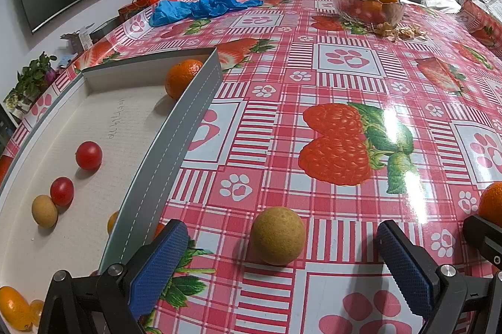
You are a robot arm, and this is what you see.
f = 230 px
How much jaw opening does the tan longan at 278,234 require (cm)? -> 2.5 centimeters
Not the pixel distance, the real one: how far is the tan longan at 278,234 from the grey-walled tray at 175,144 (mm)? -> 88 millimeters
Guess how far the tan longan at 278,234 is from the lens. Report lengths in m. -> 0.093 meters
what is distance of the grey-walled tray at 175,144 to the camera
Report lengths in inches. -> 5.3 inches
